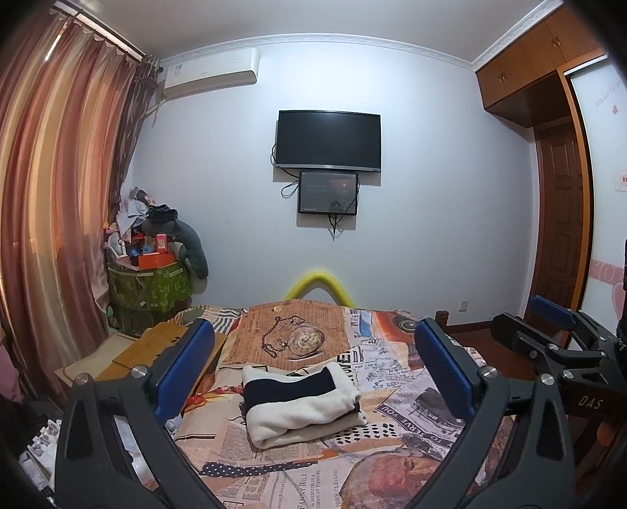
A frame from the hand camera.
how far point (511,301) from the folded cream-and-navy knitted garment at (300,403)
Measure in metres. Answer in JSON. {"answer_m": 2.46}
camera to the folded cream-and-navy knitted garment at (300,403) distance pls
Measure in metres. Answer in JSON. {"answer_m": 0.38}
Is point (356,324) more in the foreground than point (156,382)? Answer in JSON. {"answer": false}
Point (164,179) is how far from the camera? Measure in metres. Answer in JSON. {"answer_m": 1.66}
Is point (133,190) nearer than 0.6 metres to the camera or not? Answer in JSON. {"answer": false}
Tell me: point (391,359) or point (511,301), which is nearer the camera? Answer in JSON. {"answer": "point (391,359)"}
